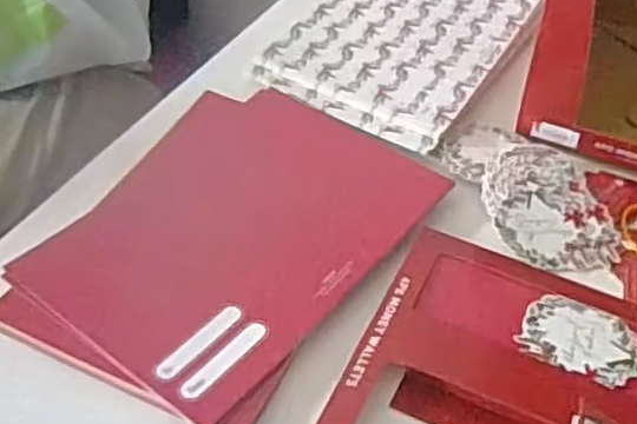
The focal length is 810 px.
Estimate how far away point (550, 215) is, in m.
0.58
